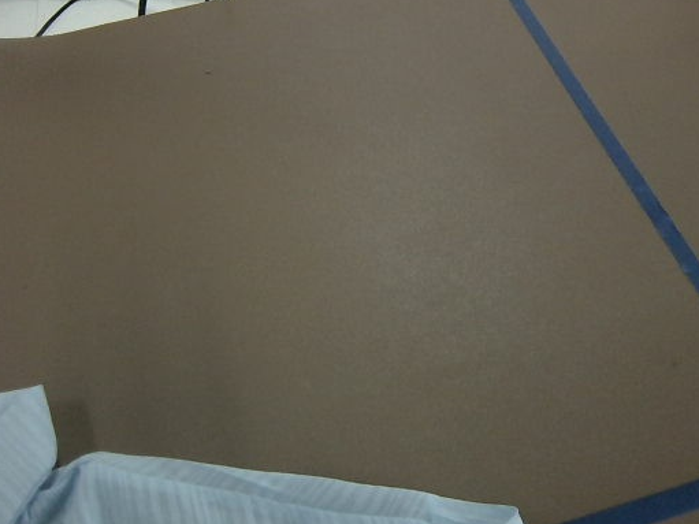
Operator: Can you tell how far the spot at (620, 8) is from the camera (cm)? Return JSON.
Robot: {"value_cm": 41.2}
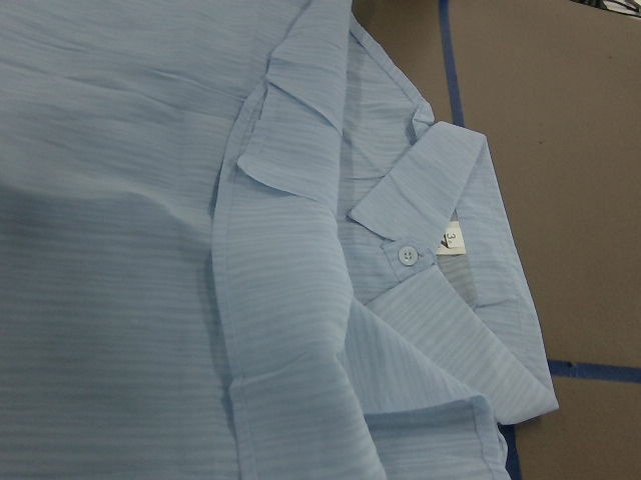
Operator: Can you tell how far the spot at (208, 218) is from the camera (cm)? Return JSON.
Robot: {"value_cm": 27.5}
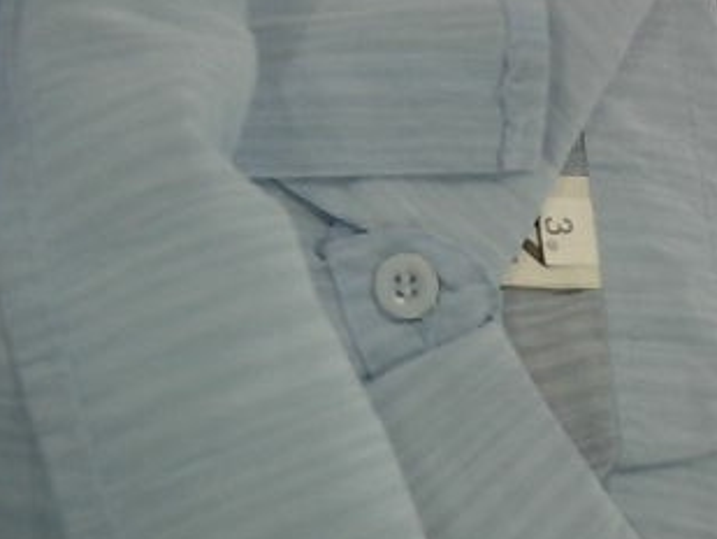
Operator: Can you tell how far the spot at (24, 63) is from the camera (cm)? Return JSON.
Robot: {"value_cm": 18.2}
